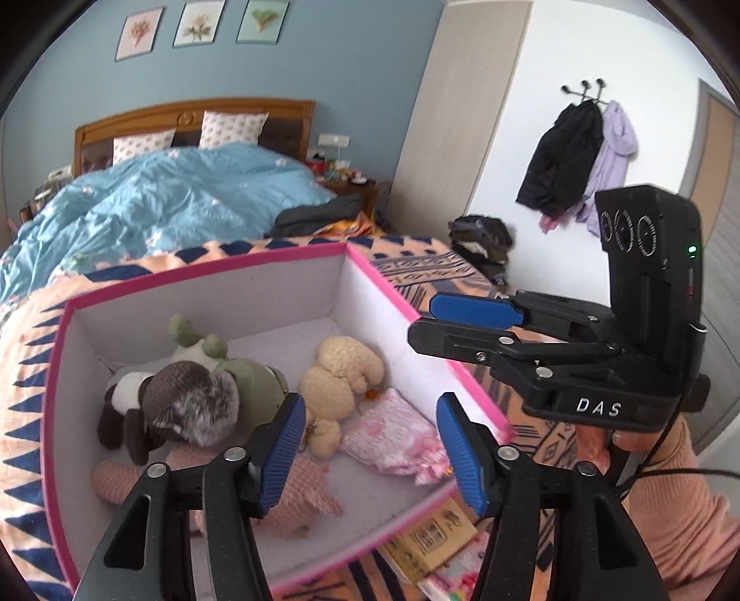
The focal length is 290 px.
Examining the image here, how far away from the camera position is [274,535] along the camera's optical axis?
0.516 feet

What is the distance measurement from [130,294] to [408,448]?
26.3cm

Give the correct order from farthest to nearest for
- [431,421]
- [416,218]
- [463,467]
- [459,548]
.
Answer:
[416,218] > [431,421] > [459,548] > [463,467]

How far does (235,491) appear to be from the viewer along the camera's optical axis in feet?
0.190

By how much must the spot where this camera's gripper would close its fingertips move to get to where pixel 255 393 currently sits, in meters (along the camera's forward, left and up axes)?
(0.057, 0.083, -0.013)

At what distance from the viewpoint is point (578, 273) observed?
1135mm

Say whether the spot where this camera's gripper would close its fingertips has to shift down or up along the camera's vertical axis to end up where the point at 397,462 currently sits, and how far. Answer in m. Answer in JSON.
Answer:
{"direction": "down", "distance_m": 0.069}

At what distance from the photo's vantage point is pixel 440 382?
212 millimetres

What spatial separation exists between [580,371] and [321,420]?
0.193m

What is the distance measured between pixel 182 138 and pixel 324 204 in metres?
1.393

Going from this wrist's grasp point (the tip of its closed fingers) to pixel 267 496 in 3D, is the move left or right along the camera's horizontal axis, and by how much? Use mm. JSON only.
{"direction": "left", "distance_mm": 29}

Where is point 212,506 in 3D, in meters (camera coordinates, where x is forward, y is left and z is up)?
(0.051, 0.039, -0.044)

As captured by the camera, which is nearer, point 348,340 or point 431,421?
point 431,421

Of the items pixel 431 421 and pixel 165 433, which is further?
pixel 431 421

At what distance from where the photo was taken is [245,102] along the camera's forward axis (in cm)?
126.3

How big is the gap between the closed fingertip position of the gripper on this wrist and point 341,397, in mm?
110

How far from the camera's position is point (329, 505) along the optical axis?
14.8cm

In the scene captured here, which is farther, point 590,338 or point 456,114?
point 456,114

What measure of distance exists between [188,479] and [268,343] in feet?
0.774

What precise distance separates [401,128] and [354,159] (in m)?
0.470

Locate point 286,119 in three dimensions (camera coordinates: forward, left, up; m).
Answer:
(1.436, 0.568, 1.354)

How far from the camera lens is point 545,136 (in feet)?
3.002

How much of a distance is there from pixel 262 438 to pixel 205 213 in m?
0.851

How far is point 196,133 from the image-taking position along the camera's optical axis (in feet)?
3.956

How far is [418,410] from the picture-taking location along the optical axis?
240 millimetres

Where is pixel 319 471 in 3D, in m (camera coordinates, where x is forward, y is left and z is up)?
(0.171, 0.036, -0.097)

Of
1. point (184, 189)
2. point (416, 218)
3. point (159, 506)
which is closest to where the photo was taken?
point (159, 506)
